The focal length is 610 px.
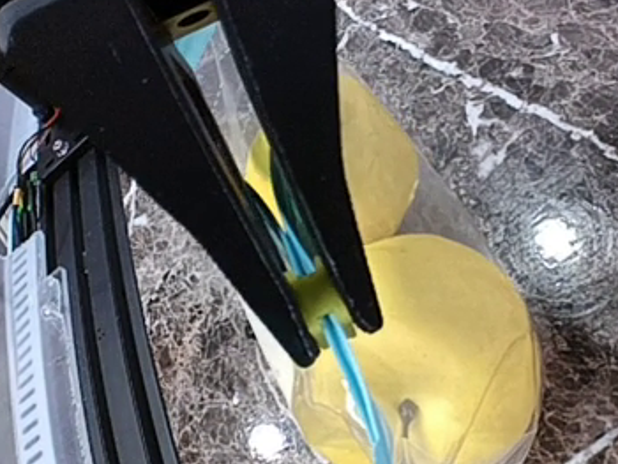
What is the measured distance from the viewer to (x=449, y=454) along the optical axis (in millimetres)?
143

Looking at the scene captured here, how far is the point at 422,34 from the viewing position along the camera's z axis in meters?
0.308

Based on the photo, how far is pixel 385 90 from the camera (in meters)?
0.304

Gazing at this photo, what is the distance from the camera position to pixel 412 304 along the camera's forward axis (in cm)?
14.9

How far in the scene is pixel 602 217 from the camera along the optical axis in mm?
213

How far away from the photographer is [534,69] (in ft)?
0.853

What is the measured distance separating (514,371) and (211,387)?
0.169m

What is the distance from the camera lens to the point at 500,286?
15.9cm

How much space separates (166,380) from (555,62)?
24.3 centimetres

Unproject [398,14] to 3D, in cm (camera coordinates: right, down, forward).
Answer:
(4.9, -12.3, 32.6)

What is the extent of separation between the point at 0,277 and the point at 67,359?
13.7 centimetres

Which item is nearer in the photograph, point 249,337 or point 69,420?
point 249,337

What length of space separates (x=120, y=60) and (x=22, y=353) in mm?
354

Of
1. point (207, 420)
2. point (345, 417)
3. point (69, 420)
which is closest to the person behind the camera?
point (345, 417)

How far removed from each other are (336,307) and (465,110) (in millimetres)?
190

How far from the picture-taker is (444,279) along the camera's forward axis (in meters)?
0.155

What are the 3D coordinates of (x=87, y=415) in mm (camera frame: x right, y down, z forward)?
(-125, 102, 315)

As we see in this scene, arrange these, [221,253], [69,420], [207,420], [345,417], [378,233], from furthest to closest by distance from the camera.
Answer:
1. [69,420]
2. [207,420]
3. [378,233]
4. [345,417]
5. [221,253]

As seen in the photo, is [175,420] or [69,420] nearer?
[175,420]

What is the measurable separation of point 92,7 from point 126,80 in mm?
11

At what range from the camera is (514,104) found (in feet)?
0.845

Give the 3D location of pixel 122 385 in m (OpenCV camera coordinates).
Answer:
(-0.101, 0.082, 0.309)
